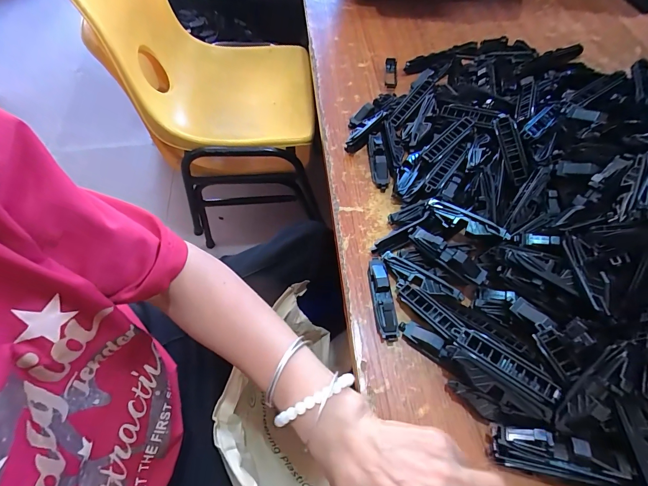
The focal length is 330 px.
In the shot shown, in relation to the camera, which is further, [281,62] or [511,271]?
[281,62]

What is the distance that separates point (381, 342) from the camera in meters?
0.30

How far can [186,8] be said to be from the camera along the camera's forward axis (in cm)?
113.9

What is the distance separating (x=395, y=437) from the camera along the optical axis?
222mm

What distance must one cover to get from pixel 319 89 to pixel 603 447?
18.44 inches

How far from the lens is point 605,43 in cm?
49.2

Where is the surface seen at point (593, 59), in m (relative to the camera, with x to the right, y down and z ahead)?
(0.385, -0.263, 0.474)

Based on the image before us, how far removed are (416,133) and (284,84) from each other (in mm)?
513

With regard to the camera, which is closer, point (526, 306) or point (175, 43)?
point (526, 306)

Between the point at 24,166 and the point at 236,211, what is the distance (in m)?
0.67

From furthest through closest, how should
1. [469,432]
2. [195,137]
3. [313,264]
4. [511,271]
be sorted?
[195,137], [313,264], [511,271], [469,432]

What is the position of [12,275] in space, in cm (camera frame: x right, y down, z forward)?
(-17.2, 1.8, 18.3)

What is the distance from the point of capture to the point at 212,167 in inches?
29.28

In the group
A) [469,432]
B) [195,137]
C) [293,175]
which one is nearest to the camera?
[469,432]

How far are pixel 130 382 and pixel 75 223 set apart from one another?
169 millimetres

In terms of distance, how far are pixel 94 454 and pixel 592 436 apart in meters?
0.38

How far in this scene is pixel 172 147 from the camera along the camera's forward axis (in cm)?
68.4

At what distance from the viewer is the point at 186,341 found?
15.91 inches

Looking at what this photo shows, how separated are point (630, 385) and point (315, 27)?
1.910 ft

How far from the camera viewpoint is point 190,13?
1.10 meters

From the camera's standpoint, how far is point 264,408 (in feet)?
1.71

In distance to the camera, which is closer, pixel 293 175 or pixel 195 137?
pixel 195 137

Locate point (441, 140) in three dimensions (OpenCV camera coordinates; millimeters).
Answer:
(130, -114, 368)
